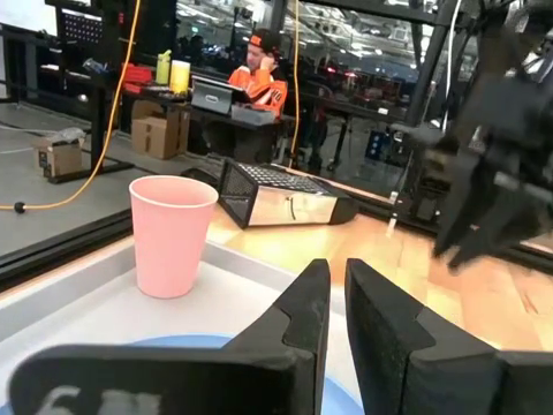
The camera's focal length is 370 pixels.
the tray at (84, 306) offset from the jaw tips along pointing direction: 7 in.
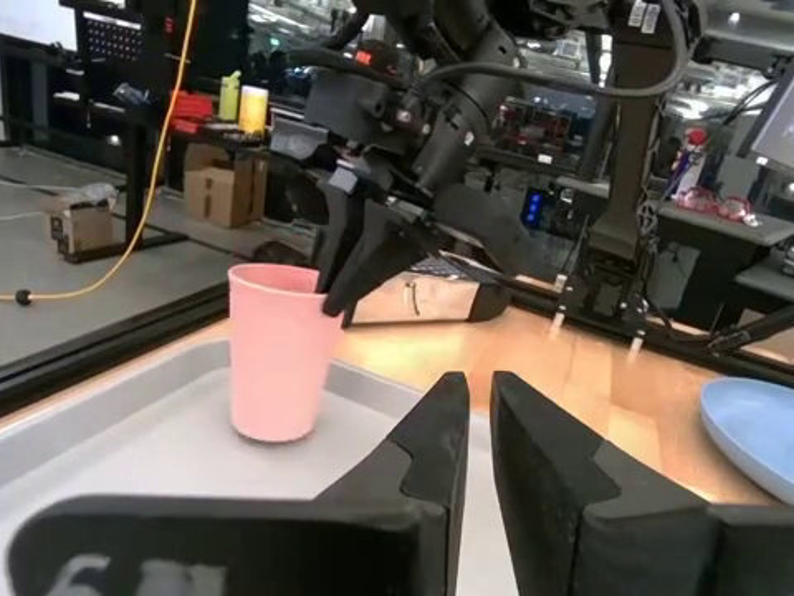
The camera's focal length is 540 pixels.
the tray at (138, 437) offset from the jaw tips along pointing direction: 8 in.
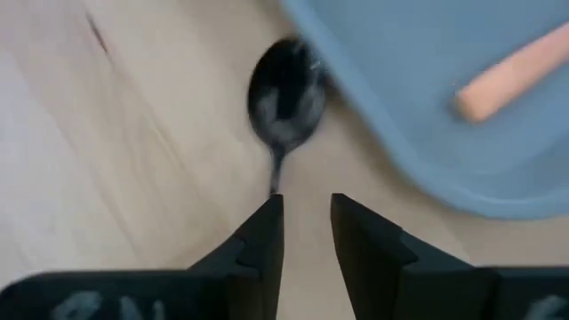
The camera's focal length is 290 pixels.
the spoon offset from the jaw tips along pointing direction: 2 in.
